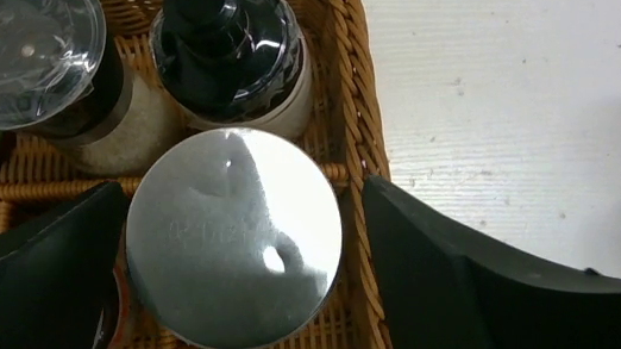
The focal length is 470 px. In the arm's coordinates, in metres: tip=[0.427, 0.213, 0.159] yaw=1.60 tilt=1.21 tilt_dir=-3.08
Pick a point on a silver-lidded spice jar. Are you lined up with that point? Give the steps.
Silver-lidded spice jar: at (236, 235)
Where the gripper would land, going straight down: (242, 189)
Error right in the image: about 0.003 m
Error up in the image: about -0.017 m
Image right, in the arm's axes = (cos(yaw), sin(yaw)) = (cos(1.60), sin(1.60)) = (-0.029, 1.000)
Image up, in the arm's axes = (-sin(yaw), cos(yaw)) = (-1.000, -0.029)
Move = error right * image right + error up * image up = 0.003 * (-0.029, 1.000) + (-0.017) * (-1.000, -0.029) = (0.017, 0.003) m
Target = tip + move = (0.427, 0.213) + (0.017, 0.003) = (0.444, 0.216) m
Length of the move = sqrt(0.017^2 + 0.003^2) = 0.017 m
Lined up (within 0.02 m)? 0.017 < 0.02, so yes
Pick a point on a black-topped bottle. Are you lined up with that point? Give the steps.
Black-topped bottle: at (227, 44)
Where the gripper would land, going straight down: (242, 189)
Error right in the image: about -0.005 m
Error up in the image: about 0.050 m
Image right, in the arm's axes = (cos(yaw), sin(yaw)) = (cos(1.60), sin(1.60)) = (-0.029, 1.000)
Image up, in the arm's axes = (-sin(yaw), cos(yaw)) = (-1.000, -0.029)
Move = error right * image right + error up * image up = -0.005 * (-0.029, 1.000) + 0.050 * (-1.000, -0.029) = (-0.050, -0.006) m
Target = tip + move = (0.427, 0.213) + (-0.050, -0.006) = (0.377, 0.207) m
Length of the move = sqrt((-0.050)^2 + (-0.006)^2) = 0.050 m
Lined up (within 0.02 m)? 0.050 >= 0.02, so no
